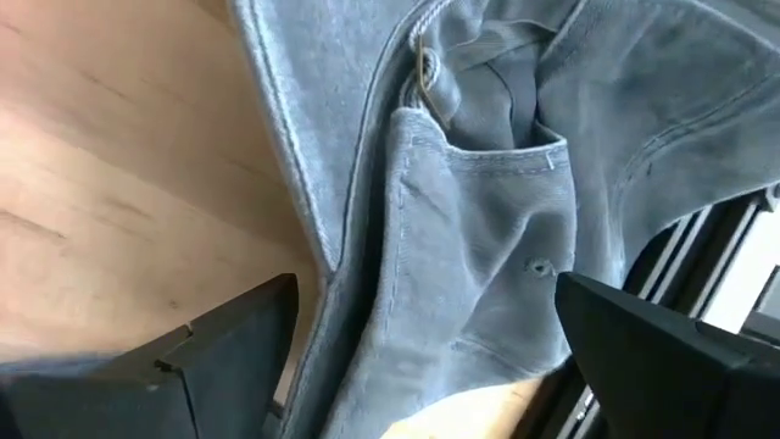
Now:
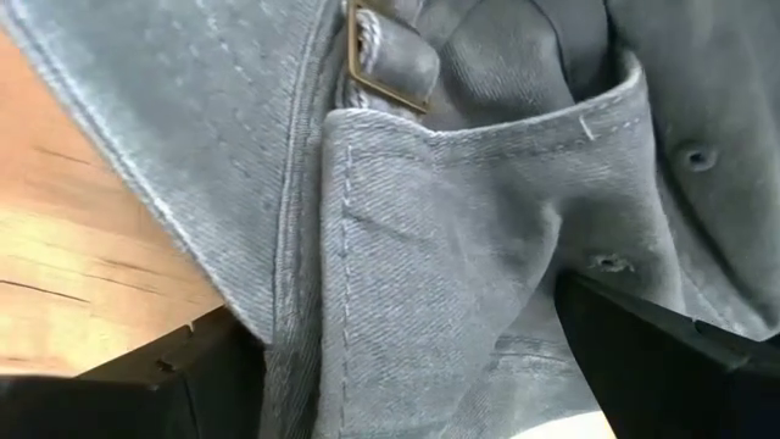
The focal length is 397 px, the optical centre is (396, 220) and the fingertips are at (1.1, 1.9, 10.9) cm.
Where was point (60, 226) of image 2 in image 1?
[68, 153]
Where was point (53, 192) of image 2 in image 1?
[72, 114]
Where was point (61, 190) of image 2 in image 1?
[81, 114]
